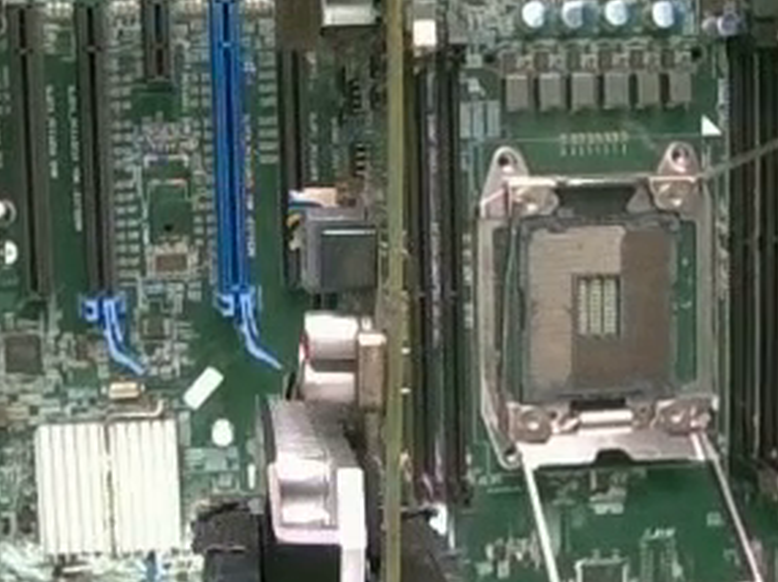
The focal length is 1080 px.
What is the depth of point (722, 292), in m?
0.345
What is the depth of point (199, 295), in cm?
33.7
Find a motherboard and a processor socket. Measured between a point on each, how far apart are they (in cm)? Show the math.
Motherboard: pixel (126, 189), depth ≈ 33.4 cm
Processor socket: pixel (591, 265), depth ≈ 34.0 cm
Offset across the image ≈ 14.9 cm
Depth offset = 34.0 − 33.4 = 0.6 cm
Total distance = √(offset across the image² + depth offset²) = √(14.9² + 0.6²) = 14.9 cm
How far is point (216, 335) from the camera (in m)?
0.337
